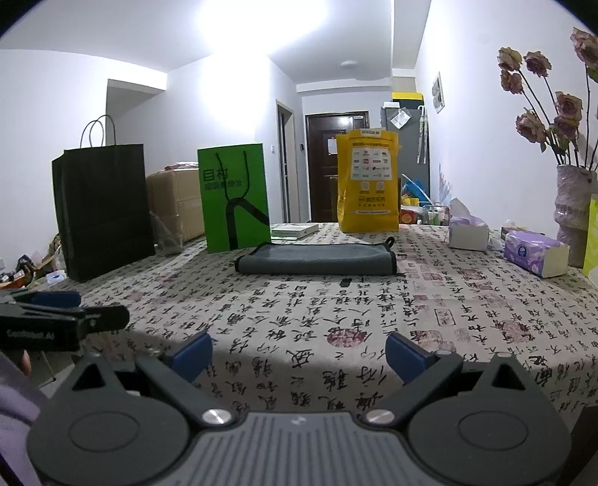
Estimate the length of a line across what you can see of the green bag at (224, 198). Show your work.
Real size ~ 16.6 cm
Endpoints: (201, 201), (266, 195)
Size in pixels = sqrt((266 - 201)**2 + (201 - 195)**2) = 65 px
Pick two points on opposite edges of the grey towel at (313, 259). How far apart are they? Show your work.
Real size ~ 29.0 cm
Endpoints: (235, 263), (395, 255)
Size in pixels = sqrt((395 - 235)**2 + (263 - 255)**2) = 160 px
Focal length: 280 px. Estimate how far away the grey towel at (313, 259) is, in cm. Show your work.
Depth = focal length * real size / size in pixels = 280 * 29.0 / 160 = 50.8 cm
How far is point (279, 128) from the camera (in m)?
3.71
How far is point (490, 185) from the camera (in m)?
1.20
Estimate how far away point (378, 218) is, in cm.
79.6
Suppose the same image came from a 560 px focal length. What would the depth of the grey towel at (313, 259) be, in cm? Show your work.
Depth = focal length * real size / size in pixels = 560 * 29.0 / 160 = 101.5 cm
